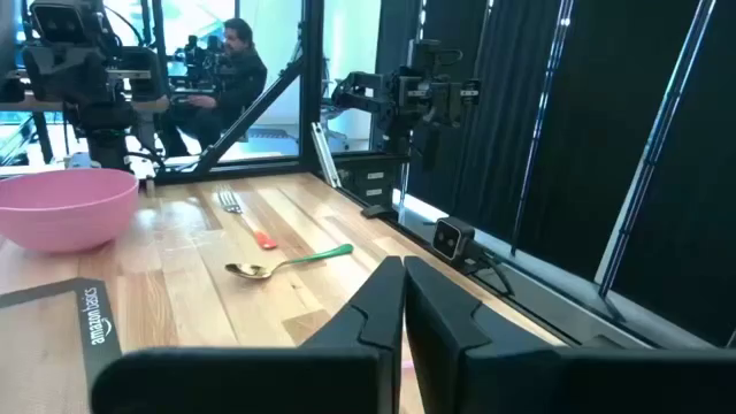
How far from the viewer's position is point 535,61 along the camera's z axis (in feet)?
6.304

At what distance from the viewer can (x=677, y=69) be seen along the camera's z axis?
149.3cm

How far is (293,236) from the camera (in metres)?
0.535

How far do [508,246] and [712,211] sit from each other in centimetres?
93.7

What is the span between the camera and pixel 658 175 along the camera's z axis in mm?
1595

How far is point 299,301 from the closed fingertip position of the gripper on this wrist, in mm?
310

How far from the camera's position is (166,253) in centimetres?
46.0

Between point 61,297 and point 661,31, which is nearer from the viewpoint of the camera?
point 61,297

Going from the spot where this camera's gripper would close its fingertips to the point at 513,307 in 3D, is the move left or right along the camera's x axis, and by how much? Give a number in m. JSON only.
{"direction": "right", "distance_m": 0.151}

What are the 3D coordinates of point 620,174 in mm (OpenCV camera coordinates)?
(1153, -167, 1702)

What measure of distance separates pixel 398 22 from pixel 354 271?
261.4 centimetres

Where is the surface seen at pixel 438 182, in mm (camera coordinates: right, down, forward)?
(474, -195, 2591)

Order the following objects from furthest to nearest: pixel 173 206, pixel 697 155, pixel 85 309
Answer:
pixel 697 155 → pixel 173 206 → pixel 85 309

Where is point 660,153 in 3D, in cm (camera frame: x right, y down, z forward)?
(124.2, -24.3, 157.6)

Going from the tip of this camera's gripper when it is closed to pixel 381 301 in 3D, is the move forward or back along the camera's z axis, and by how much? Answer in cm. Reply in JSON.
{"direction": "back", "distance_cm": 3.4}

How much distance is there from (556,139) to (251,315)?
192.4cm

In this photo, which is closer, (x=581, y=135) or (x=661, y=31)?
(x=661, y=31)

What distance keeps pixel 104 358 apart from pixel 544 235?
6.827 ft

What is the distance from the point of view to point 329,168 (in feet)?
2.489

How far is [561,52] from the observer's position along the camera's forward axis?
181.5 centimetres

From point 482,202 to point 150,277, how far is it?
2127 millimetres

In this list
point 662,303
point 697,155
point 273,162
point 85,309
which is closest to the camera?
point 85,309

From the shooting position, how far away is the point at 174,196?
63.0cm

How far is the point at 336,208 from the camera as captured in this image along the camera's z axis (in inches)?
25.54

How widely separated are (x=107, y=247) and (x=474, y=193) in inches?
84.22

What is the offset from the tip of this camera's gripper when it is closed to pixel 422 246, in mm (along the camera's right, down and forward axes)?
(65, 34, 432)

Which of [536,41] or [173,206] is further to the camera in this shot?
[536,41]
